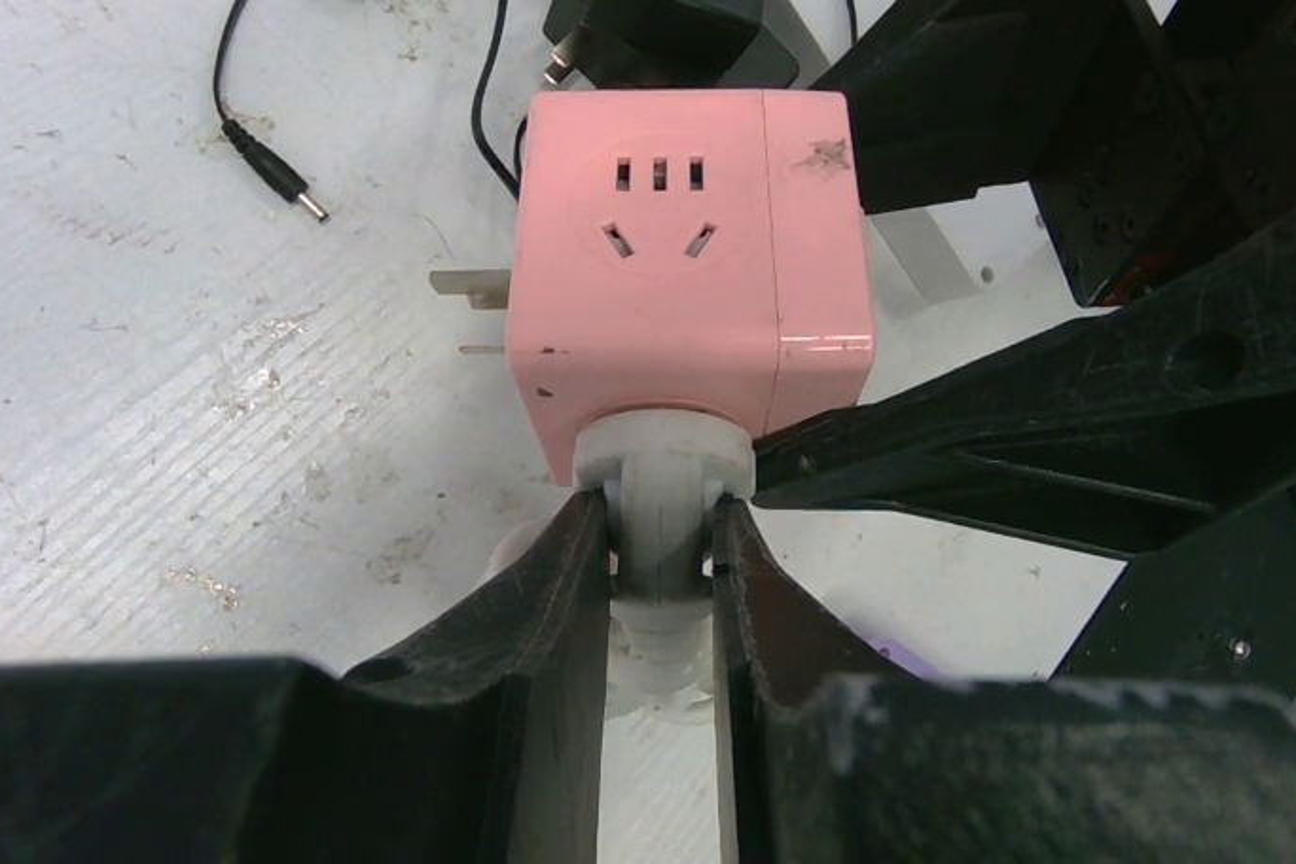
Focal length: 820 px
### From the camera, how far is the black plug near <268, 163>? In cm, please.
23.2 centimeters

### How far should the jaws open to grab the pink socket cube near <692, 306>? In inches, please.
2.3 inches

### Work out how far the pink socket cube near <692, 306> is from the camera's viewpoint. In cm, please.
13.0 centimeters

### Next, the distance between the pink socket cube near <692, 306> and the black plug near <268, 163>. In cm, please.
16.8 centimeters

